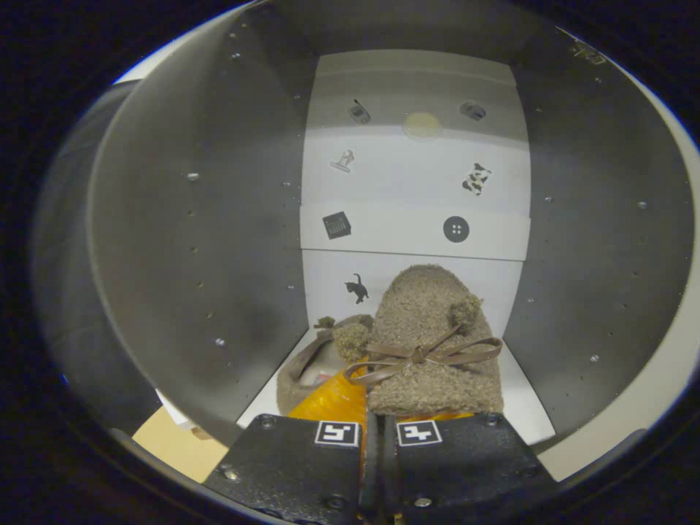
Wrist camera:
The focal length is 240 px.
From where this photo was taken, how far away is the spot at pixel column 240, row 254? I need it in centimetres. 21.5 centimetres.
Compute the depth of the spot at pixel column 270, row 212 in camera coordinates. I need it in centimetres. 25.6 centimetres.
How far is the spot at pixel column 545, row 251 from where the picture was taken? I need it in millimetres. 231 millimetres.
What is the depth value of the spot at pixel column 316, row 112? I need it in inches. 11.2 inches.
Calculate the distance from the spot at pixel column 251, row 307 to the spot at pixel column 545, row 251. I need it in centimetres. 37.0 centimetres.
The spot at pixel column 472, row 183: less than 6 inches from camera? Nope.
